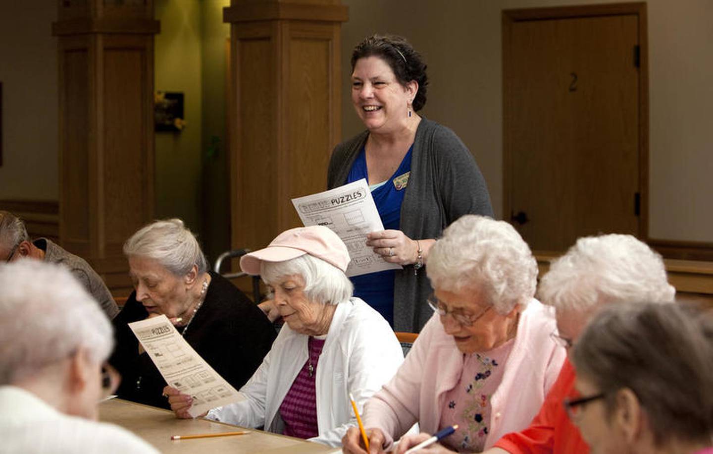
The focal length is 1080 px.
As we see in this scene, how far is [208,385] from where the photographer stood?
3062 mm

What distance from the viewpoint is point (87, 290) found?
4.26 metres

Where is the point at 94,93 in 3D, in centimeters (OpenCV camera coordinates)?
(-188, -96, 780)

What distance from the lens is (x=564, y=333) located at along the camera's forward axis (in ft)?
7.24

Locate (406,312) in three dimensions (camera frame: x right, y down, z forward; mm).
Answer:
(165, 285, 3604)

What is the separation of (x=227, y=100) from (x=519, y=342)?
8220mm

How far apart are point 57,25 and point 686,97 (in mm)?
4555

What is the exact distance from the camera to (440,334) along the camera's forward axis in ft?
9.08

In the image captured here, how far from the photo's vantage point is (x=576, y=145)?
777cm

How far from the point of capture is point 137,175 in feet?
26.6

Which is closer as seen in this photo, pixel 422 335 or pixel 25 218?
pixel 422 335

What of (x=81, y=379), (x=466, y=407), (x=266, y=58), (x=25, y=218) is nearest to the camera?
(x=81, y=379)

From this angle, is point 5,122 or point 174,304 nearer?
point 174,304

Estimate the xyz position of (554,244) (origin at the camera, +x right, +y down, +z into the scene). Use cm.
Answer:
(145, 13, 794)

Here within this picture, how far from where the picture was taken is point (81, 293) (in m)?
1.62

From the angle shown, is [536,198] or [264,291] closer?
[264,291]

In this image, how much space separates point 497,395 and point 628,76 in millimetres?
5319

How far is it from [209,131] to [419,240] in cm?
742

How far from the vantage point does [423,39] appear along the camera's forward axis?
8.30 m

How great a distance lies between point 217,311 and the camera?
3.63 metres

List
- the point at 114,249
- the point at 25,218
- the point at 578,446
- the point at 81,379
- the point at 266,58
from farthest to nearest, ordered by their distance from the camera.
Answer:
the point at 25,218
the point at 114,249
the point at 266,58
the point at 578,446
the point at 81,379

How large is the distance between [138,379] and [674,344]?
2.45 metres

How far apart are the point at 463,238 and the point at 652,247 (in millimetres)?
5134
